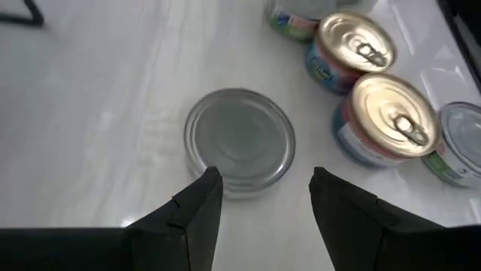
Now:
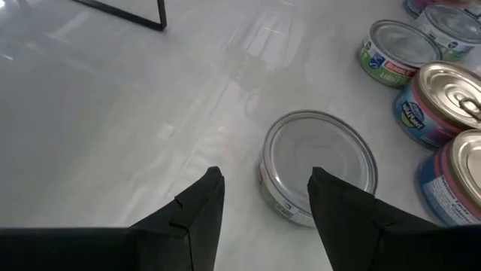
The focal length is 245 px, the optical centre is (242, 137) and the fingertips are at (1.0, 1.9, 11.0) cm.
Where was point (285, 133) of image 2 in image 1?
[204, 119]
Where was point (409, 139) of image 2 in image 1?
[323, 91]
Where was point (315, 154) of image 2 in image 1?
[235, 133]
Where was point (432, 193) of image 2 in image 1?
[344, 138]
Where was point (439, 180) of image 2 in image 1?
[347, 125]
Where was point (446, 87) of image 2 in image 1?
[344, 36]
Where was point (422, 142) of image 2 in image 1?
[333, 91]
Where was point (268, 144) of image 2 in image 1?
[188, 134]
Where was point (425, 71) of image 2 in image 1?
[325, 24]
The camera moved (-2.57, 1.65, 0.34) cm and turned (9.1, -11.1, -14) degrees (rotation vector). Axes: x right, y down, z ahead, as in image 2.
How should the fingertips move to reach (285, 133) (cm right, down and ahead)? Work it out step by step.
Same point in image 1: (204, 119)
Lens distortion: small
With the camera's turn undone = (204, 119) rotated by (-9.1, 11.1, 14) degrees = (252, 155)
Disparity in x = 252 - 285 = -33 px
Pixels from centre = 252 - 242 = 10 px
Depth = (focal length * move right - pixels from centre * move ahead) / disparity = (245 * (-2.57) - 10 * 0.34) / (-33) = (-629.65 - 3.4) / (-33) = -633.05 / (-33) = 19.2 cm
Right of the camera = (x - centre x) * depth / focal length = (285 - 242) * 19.2 / 245 = 3.4 cm
Down from the camera = (y - centre y) * depth / focal length = (133 - 137) * 19.2 / 245 = -0.3 cm
From the fingertips = (right, down, depth) - fingertips = (3.4, -0.3, 19.2) - (1.0, 1.9, 11.0) = (2.4, -2.2, 8.2) cm
If I closed now, would that point be between the fingertips? no
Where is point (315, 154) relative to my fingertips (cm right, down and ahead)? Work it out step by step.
Same point in image 1: (235, 133)
Lens distortion: small
With the camera's turn undone = (235, 133) rotated by (-9.1, 11.1, 14) degrees = (279, 176)
Disparity in x = 279 - 315 = -36 px
Pixels from centre = 279 - 242 = 37 px
Depth = (focal length * move right - pixels from centre * move ahead) / disparity = (245 * (-2.57) - 37 * 0.34) / (-36) = (-629.65 - 12.58) / (-36) = -642.23 / (-36) = 17.8 cm
Right of the camera = (x - centre x) * depth / focal length = (315 - 242) * 17.8 / 245 = 5.3 cm
Down from the camera = (y - centre y) * depth / focal length = (154 - 137) * 17.8 / 245 = 1.2 cm
From the fingertips = (right, down, depth) - fingertips = (5.3, 1.2, 17.8) - (1.0, 1.9, 11.0) = (4.3, -0.7, 6.8) cm
If I closed now, would that point be between the fingertips? no
